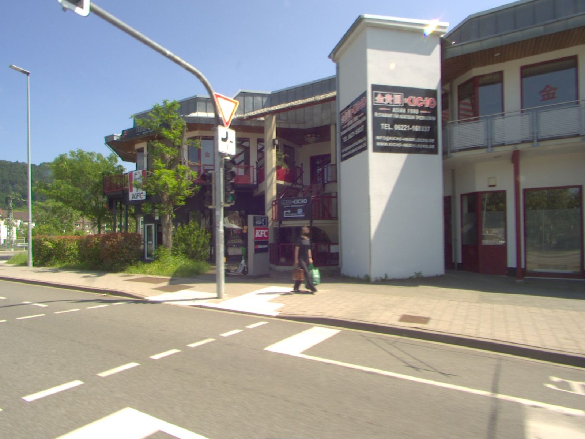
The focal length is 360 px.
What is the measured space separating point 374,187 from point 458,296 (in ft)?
12.5

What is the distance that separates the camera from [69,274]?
1318 cm

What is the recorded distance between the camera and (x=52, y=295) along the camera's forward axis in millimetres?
9289

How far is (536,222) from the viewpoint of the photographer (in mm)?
12357

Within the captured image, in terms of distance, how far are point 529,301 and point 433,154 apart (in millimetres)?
5134

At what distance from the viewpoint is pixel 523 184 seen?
12461 mm

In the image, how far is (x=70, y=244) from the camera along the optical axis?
16.5 m

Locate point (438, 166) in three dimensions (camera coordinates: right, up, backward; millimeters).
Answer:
(4592, 1618, -11694)

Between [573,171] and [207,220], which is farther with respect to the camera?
[207,220]

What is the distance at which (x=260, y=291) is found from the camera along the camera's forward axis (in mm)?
9522

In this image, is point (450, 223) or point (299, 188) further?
point (299, 188)

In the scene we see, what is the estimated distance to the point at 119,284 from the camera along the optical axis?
10.6 meters

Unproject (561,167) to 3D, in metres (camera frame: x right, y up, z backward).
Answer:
(8.54, 1.58, -12.04)

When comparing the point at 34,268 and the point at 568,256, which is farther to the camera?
the point at 34,268

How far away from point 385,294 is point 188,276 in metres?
6.92

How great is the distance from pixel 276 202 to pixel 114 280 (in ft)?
24.4

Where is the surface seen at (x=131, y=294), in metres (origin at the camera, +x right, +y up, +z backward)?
(-4.32, -1.93, -9.32)

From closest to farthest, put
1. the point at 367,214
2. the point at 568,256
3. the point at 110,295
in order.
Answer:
1. the point at 110,295
2. the point at 367,214
3. the point at 568,256

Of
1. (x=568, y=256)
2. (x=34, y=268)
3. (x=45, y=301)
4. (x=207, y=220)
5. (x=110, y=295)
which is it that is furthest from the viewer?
(x=207, y=220)

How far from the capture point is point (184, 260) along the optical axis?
45.0ft

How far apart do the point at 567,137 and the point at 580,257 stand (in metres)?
3.81

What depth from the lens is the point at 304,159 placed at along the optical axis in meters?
23.5

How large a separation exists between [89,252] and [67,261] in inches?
113
